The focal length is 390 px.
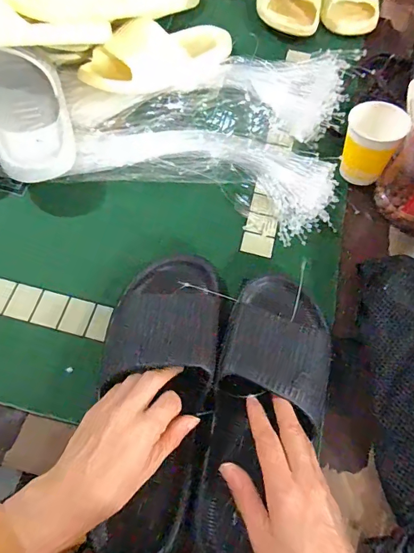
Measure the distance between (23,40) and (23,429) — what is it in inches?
17.09

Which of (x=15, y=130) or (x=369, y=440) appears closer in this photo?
(x=369, y=440)

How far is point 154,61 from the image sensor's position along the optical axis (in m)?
0.527

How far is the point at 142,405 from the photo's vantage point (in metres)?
0.324

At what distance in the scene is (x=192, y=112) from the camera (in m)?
0.530

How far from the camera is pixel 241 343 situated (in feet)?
1.243

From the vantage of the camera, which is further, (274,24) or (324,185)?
(274,24)

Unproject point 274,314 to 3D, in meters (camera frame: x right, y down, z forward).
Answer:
(0.072, 0.040, 0.410)

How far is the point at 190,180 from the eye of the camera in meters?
0.502

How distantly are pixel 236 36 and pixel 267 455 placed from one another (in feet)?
2.037

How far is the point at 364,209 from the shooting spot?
51.6 cm

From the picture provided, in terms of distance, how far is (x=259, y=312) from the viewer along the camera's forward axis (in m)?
0.410

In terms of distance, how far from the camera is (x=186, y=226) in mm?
480

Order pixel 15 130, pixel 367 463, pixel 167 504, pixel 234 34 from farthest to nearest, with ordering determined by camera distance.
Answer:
1. pixel 234 34
2. pixel 15 130
3. pixel 367 463
4. pixel 167 504

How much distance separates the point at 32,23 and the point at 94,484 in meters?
0.493

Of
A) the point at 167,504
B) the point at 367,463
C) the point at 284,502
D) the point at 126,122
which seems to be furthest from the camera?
the point at 126,122

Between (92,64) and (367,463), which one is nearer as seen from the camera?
(367,463)

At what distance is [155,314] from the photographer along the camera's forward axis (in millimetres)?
410

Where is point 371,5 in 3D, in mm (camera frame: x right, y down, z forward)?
(275, -453, 647)

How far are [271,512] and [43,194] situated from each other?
0.431 metres

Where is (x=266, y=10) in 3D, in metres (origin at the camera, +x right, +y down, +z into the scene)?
(0.101, -0.449, 0.654)

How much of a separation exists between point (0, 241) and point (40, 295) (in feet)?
0.315

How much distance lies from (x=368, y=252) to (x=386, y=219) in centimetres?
6.4
